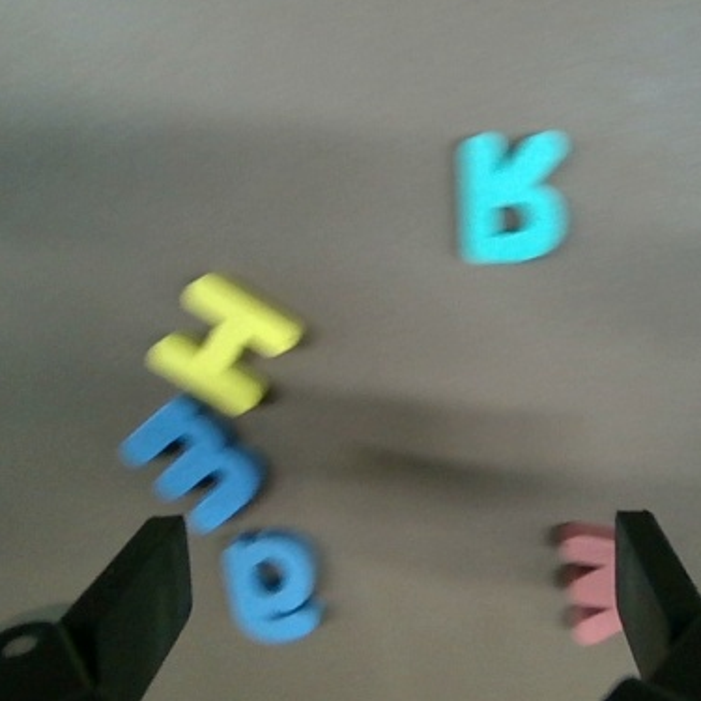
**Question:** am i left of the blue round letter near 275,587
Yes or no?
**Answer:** no

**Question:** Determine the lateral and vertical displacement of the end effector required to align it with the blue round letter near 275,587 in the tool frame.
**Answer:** It's 41 mm left and 44 mm down.

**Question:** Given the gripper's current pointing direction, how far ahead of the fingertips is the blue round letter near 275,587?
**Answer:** The blue round letter near 275,587: 46 mm.

